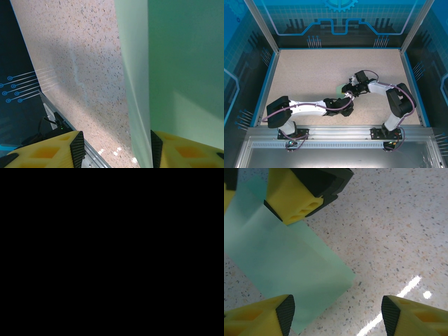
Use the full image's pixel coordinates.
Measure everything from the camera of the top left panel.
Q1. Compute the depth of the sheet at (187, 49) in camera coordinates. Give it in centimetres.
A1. 9.4 centimetres

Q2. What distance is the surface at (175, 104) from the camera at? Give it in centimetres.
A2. 11.7 centimetres

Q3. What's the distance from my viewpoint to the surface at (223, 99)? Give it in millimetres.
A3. 89 millimetres

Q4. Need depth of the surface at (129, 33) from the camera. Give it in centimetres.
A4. 12.9 centimetres

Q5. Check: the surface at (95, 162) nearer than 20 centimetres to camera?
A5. no

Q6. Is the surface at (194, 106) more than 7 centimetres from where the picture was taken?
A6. yes

